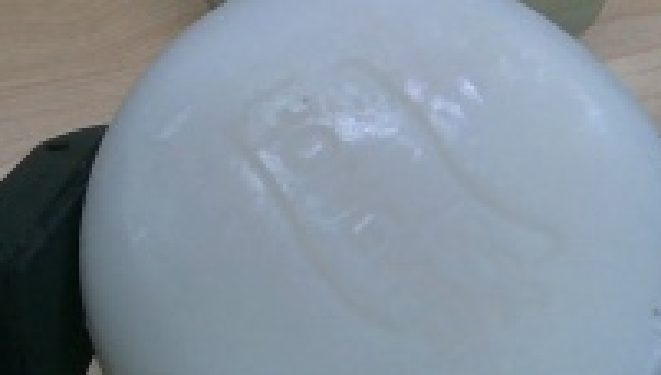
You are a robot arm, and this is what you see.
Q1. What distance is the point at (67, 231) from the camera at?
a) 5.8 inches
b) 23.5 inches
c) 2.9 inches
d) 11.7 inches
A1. c

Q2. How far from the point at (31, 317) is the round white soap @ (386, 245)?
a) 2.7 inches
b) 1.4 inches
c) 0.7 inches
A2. b

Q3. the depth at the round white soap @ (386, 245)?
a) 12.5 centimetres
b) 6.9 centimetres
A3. b

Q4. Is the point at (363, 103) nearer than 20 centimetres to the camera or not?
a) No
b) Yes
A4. b

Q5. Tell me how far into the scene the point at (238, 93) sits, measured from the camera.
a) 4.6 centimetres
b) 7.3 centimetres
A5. b

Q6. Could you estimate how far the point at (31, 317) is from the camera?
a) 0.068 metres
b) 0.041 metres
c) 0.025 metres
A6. a

